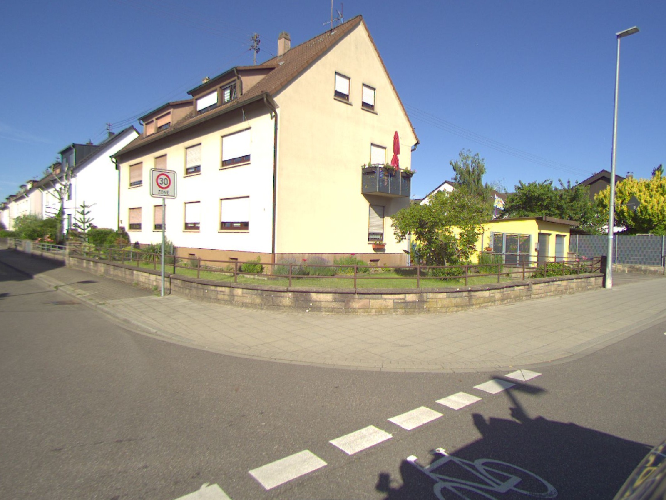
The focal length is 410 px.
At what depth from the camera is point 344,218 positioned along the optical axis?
1811 centimetres

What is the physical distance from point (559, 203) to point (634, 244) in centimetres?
785

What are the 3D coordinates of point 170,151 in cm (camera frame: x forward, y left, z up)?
(2268, 897, 524)

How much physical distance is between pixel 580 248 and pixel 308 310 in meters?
23.9

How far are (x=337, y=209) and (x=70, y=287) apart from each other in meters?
10.2

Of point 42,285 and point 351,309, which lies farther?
point 42,285

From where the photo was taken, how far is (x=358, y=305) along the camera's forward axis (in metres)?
8.31

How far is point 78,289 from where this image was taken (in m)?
11.2

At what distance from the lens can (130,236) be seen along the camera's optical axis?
995 inches

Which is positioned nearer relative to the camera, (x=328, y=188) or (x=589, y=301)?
(x=589, y=301)

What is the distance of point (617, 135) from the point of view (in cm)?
1444

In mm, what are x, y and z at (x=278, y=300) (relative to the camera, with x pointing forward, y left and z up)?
(8453, 1115, -986)

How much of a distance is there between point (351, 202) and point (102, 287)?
1045cm

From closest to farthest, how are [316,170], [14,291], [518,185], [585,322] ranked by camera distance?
[585,322] < [14,291] < [316,170] < [518,185]

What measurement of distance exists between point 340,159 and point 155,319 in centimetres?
1180

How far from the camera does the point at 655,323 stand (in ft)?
28.0

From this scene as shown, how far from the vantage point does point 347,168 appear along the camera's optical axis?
18.1 m

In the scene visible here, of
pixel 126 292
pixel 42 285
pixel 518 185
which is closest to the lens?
pixel 126 292

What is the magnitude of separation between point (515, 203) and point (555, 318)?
29.4m

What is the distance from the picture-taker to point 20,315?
8.08 metres

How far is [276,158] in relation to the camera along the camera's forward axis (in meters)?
15.6

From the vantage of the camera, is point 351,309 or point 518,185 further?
point 518,185

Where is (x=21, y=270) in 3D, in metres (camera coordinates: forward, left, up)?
(16.88, 12.70, -0.80)
